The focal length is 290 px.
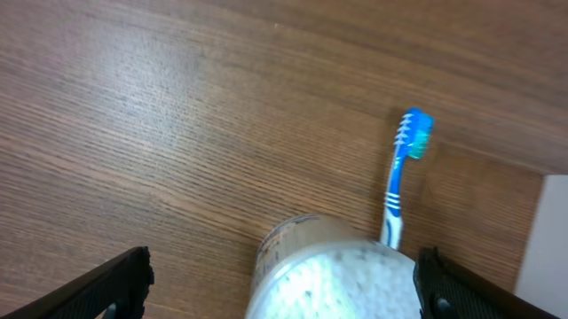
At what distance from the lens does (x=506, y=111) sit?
0.656ft

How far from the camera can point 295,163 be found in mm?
188

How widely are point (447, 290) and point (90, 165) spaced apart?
196 millimetres

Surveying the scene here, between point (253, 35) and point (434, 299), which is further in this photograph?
point (253, 35)

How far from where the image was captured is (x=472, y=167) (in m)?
0.197

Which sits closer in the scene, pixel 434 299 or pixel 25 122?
pixel 434 299

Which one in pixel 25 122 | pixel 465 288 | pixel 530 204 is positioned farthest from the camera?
pixel 530 204

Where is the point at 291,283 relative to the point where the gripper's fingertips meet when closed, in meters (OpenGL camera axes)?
(0.003, -0.011, -0.008)

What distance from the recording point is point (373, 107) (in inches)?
7.60

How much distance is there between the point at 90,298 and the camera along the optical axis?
6.8 centimetres

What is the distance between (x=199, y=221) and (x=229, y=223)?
0.019 m

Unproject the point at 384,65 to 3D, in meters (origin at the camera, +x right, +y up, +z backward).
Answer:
(0.068, 0.065, -0.195)

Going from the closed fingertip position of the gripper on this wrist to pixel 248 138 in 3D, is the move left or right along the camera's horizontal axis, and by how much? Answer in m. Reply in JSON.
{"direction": "left", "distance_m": 0.023}

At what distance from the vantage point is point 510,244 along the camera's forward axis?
19.7 cm

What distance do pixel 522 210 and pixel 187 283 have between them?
231 mm

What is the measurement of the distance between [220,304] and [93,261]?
0.082 meters

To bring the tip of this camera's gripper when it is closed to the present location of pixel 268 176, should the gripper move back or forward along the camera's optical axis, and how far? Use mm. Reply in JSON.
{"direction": "forward", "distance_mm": 91}

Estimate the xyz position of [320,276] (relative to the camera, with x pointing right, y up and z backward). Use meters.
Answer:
(0.013, -0.041, -0.102)

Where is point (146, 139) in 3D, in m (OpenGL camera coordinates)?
(-0.087, 0.013, -0.181)

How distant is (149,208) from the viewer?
0.180 metres

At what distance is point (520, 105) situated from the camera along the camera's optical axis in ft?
0.659

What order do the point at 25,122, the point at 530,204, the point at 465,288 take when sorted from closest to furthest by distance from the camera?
the point at 465,288 → the point at 25,122 → the point at 530,204

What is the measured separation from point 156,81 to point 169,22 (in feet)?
0.130

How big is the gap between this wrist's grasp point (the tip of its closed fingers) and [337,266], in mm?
22

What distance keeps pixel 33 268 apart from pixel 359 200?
0.206 m

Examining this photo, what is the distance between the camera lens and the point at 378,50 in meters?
0.195
